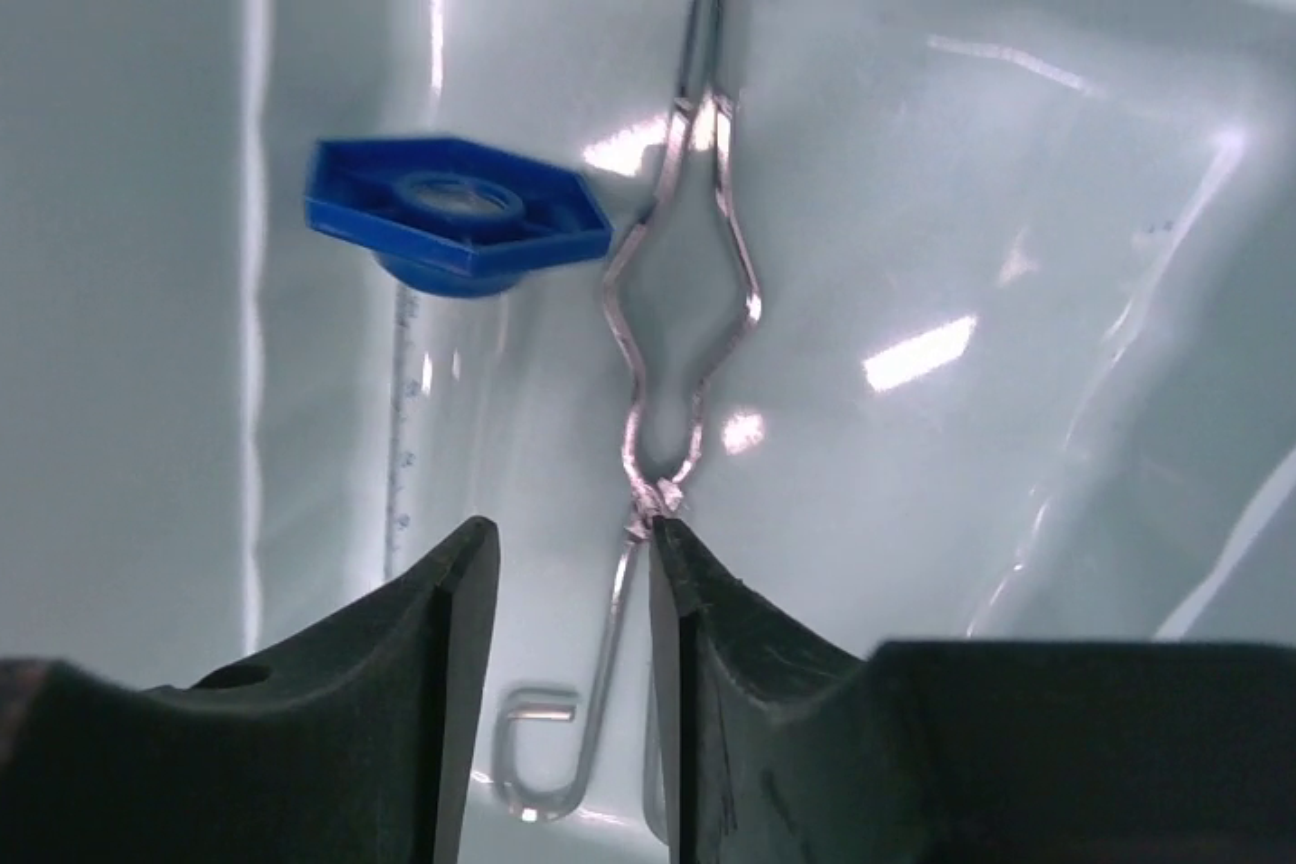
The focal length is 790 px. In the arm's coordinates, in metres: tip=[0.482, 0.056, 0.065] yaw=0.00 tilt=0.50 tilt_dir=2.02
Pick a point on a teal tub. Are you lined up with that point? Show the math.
Teal tub: at (60, 362)
Spot straight below the gripper: (616, 443)
Gap right in the picture ≈ -0.068 m
Gap up in the picture ≈ 0.041 m
Picture right, in the arm's axes = (cos(yaw), sin(yaw)) = (cos(0.00), sin(0.00)) = (1.000, 0.000)
Picture up, in the arm's axes = (-sin(yaw), cos(yaw)) = (0.000, 1.000)
Move = gap right * picture right + gap up * picture up = -0.068 * (1.000, 0.000) + 0.041 * (0.000, 1.000) = (-0.068, 0.041) m
New position = tip + move = (0.482, 0.056) + (-0.068, 0.041) = (0.414, 0.097) m
Distance to move = sqrt((-0.068)^2 + 0.041^2) = 0.079 m
Lined up (within 0.02 m)? 0.079 >= 0.02, so no
